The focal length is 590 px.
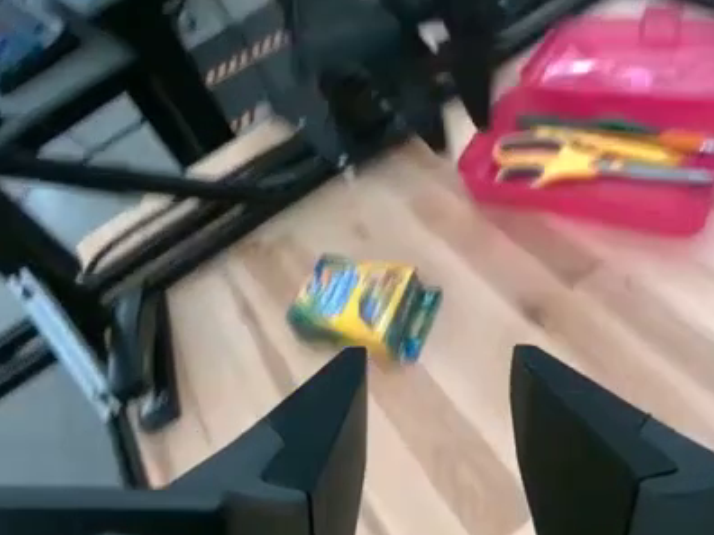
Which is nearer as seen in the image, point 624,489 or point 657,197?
point 624,489

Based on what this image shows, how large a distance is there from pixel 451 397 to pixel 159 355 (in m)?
0.275

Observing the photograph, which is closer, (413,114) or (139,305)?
(413,114)

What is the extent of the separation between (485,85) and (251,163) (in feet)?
1.203

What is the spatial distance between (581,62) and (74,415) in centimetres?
64.3

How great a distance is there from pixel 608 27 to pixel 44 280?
2.118 feet

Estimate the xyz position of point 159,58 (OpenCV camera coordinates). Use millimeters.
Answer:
(-328, -349, 973)

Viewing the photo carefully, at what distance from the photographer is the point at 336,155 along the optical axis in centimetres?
64.0

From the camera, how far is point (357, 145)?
25.55 inches

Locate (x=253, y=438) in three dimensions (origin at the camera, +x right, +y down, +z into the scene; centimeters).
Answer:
(-1.2, 2.0, 7.0)

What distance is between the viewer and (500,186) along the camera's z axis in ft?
1.695

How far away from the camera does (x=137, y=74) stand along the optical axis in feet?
3.175

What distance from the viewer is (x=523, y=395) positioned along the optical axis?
0.305ft

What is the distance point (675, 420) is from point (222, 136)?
3.110 feet

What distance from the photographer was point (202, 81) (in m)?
1.039

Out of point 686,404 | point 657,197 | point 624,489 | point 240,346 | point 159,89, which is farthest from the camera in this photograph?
point 159,89

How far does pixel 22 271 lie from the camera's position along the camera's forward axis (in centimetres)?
52.5

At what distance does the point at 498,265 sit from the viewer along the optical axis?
19.64 inches

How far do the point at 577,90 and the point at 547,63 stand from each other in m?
0.096

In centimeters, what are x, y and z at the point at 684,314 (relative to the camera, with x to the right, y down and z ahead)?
(23.9, 3.4, 41.4)

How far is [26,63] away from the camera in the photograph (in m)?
0.961

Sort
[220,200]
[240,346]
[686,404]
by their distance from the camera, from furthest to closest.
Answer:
[220,200] → [240,346] → [686,404]

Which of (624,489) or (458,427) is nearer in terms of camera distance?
(624,489)
